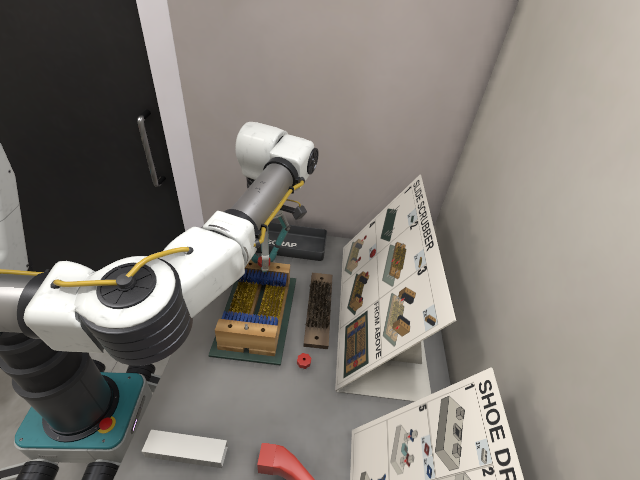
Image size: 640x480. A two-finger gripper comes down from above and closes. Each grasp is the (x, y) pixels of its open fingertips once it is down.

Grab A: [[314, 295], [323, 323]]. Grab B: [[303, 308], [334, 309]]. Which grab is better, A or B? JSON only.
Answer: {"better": "B", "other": "too_narrow"}

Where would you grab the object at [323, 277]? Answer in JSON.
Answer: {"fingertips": [[304, 304], [333, 307]]}

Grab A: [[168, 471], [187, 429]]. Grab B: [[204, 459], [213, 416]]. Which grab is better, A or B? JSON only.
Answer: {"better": "A", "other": "finger_hits_object"}

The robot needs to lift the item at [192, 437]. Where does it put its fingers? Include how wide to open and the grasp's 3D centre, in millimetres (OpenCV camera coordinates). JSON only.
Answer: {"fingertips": [[180, 469], [192, 432]], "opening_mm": 57, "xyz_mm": [-224, 354, 607]}

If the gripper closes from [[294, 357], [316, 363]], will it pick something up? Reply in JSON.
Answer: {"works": true}

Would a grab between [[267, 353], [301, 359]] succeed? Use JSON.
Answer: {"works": false, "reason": "finger_hits_object"}

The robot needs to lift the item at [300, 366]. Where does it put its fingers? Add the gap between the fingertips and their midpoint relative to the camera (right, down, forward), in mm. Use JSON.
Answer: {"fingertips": [[291, 362], [315, 364]], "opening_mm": 50, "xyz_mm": [-34, 256, 746]}

